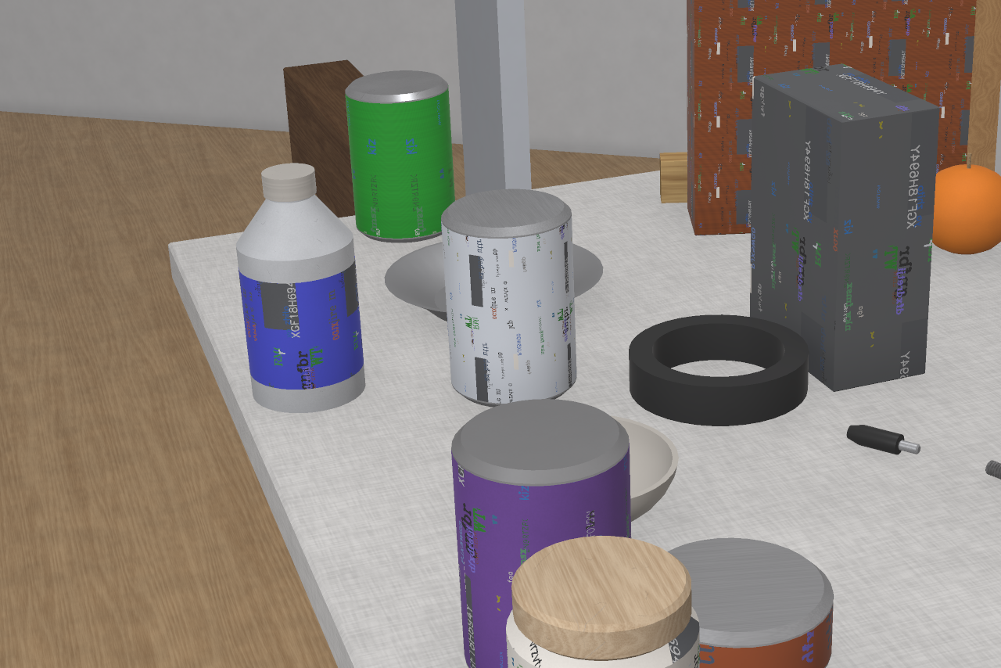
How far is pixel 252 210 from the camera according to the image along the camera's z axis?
4.23m

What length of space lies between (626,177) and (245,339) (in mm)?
394

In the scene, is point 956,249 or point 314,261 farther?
point 956,249

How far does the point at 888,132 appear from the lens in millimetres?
952

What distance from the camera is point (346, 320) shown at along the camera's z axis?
100.3 centimetres

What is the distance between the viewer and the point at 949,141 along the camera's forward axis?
1.22m

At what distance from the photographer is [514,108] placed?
11.961 feet

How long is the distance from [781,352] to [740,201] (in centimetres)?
24.8

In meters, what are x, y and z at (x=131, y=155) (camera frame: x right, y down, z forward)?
(-0.989, -0.479, 4.697)

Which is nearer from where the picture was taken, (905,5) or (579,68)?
(905,5)

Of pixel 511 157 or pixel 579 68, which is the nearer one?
pixel 511 157

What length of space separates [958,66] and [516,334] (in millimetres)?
418

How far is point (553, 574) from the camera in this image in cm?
64.1

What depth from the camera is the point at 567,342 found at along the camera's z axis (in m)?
1.00

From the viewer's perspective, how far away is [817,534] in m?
0.86

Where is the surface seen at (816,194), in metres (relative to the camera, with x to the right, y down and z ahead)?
(0.177, -0.078, 0.981)

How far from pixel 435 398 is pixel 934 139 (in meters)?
0.32
